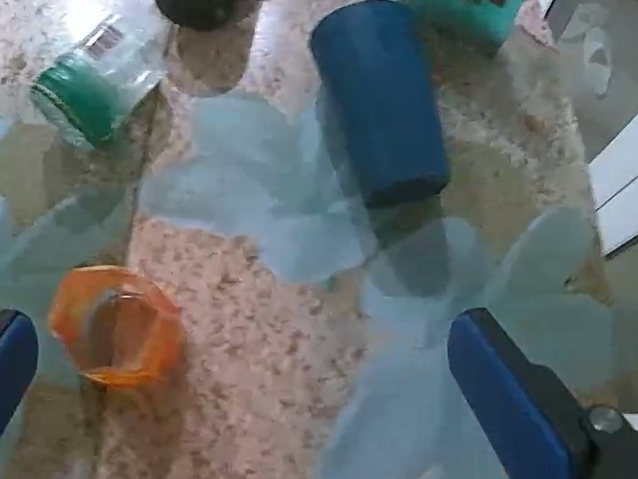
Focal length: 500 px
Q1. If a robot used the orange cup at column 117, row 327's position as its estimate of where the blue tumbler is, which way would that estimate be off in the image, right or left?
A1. left

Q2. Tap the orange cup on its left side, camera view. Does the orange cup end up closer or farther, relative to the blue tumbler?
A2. closer

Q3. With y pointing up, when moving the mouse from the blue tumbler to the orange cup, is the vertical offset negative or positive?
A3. negative

